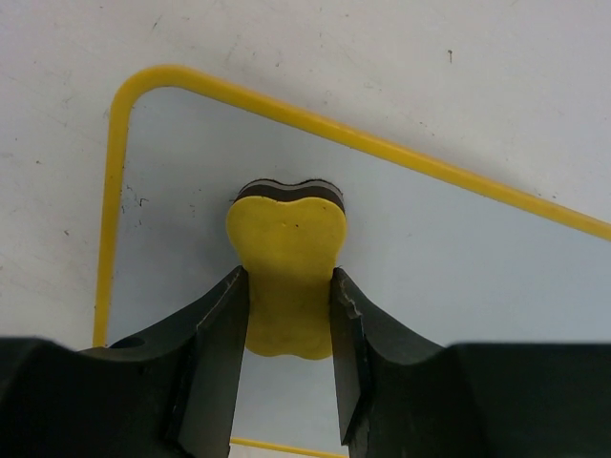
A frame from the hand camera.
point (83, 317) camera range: 239 mm.
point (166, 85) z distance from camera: 109 mm.
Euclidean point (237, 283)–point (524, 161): 295 mm.
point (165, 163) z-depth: 124 mm.
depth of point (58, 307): 236 mm.
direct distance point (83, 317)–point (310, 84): 222 mm.
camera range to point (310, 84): 272 mm.
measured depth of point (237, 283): 123 mm.
